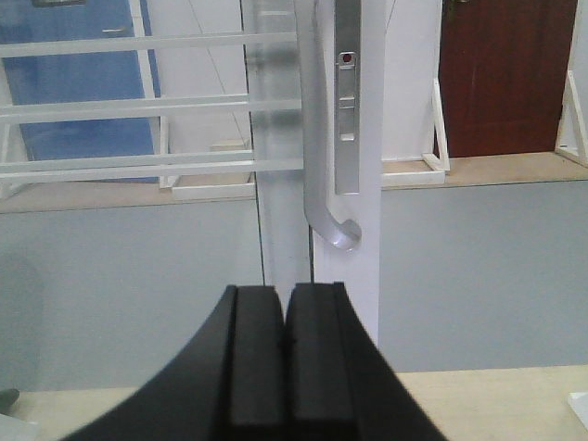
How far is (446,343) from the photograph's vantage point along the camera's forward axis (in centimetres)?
146.8

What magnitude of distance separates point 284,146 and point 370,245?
0.158 meters

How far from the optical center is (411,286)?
1.770 metres

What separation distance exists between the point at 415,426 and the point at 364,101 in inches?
17.11

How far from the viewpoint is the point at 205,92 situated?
484 millimetres

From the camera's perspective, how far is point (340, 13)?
436mm

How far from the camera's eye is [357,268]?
558 mm

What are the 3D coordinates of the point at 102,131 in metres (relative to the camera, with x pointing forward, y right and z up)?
(0.533, -0.224, 0.105)

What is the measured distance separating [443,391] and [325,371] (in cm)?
133.4

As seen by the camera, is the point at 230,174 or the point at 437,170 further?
the point at 437,170

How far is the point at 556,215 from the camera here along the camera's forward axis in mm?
2284

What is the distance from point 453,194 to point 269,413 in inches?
106.76

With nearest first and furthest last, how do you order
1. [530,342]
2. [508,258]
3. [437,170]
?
1. [530,342]
2. [508,258]
3. [437,170]

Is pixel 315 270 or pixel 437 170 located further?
pixel 437 170

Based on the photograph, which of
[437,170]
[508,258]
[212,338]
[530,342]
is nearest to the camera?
[212,338]

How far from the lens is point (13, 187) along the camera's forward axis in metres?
0.561

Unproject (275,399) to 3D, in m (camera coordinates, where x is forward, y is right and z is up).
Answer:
(0.076, -0.003, -0.029)

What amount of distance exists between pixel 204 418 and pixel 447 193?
273.3 cm

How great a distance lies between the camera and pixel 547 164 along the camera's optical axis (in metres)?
2.913

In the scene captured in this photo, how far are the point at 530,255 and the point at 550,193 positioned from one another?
785 mm

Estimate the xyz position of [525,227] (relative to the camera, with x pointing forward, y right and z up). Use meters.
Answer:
(2.186, 1.074, -0.030)

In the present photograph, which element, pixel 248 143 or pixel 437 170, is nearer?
pixel 248 143

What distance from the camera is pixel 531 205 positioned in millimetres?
2413
